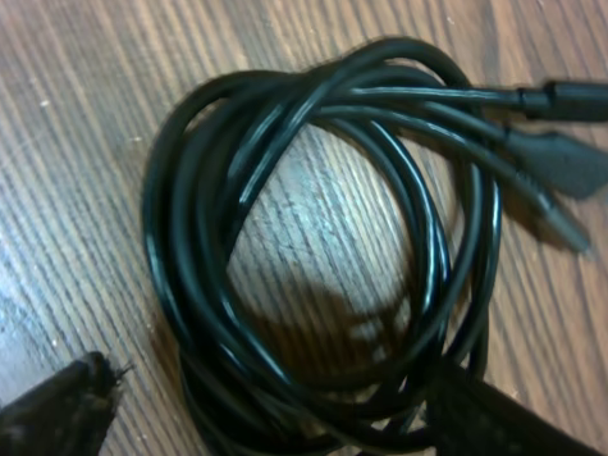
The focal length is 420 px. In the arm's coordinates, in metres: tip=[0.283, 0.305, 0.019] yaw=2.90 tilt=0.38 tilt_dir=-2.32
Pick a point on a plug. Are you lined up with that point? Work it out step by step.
Plug: at (568, 101)
Where the gripper would land: (276, 375)
Offset right in the picture ≈ 0.079 m
Offset up in the picture ≈ 0.065 m
Picture right, in the arm's axes = (cos(yaw), sin(yaw)) = (cos(2.90), sin(2.90)) = (-0.971, 0.239)
Picture up, in the arm's axes = (-sin(yaw), cos(yaw)) = (-0.239, -0.971)
Move = offset right × picture right + offset up × picture up = 0.079 × (-0.971, 0.239) + 0.065 × (-0.239, -0.971) = (-0.092, -0.044) m
Target = tip + move = (0.283, 0.305) + (-0.092, -0.044) = (0.191, 0.261) m
Length of the move = √((-0.092)² + (-0.044)²) = 0.102 m
Lined up (within 0.02 m)? 0.102 ≥ 0.02, so no
